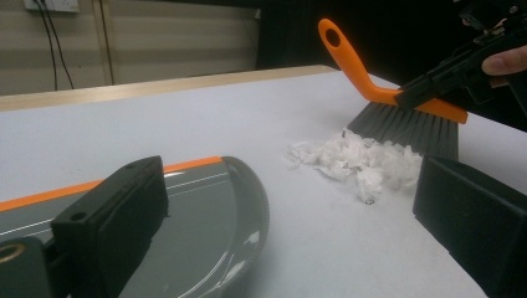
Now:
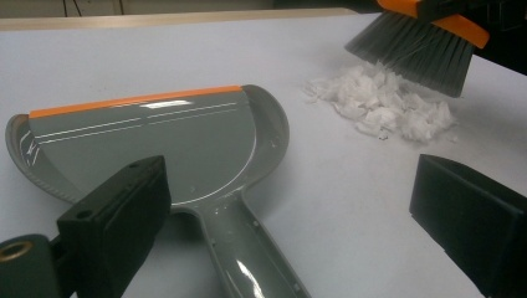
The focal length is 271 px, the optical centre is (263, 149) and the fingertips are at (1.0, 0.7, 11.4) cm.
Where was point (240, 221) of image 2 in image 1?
out of view
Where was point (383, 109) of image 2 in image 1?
[370, 171]
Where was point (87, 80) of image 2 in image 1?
[61, 161]
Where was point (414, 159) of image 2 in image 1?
[405, 223]
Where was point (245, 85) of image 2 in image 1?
[225, 155]
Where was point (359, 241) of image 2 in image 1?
out of view
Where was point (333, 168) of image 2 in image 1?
[321, 243]
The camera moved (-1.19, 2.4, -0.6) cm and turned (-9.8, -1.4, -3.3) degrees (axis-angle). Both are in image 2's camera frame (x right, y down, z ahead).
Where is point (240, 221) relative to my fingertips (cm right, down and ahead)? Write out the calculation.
Same point in image 1: out of view, so can't triangulate
Depth ~ 13.6 cm
Right of the camera = (x - centre x) * depth / focal length = (240 - 263) * 13.6 / 271 = -1.2 cm
Down from the camera = (y - centre y) * depth / focal length = (221 - 149) * 13.6 / 271 = 3.6 cm
Offset = (right, down, depth) - fingertips = (-1.2, 3.6, 13.6) - (1.0, 0.7, 11.4) = (-2.2, 2.9, 2.2) cm
If I closed now, would that point be between the fingertips? no
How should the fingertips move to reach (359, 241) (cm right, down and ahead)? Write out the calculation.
Same point in image 1: out of view, so can't triangulate
Depth ~ 17.6 cm
Right of the camera = (x - centre x) * depth / focal length = (359 - 263) * 17.6 / 271 = 6.2 cm
Down from the camera = (y - centre y) * depth / focal length = (241 - 149) * 17.6 / 271 = 6.0 cm
Offset = (right, down, depth) - fingertips = (6.2, 6.0, 17.6) - (1.0, 0.7, 11.4) = (5.2, 5.3, 6.2) cm
If I closed now, would that point be between the fingertips? no
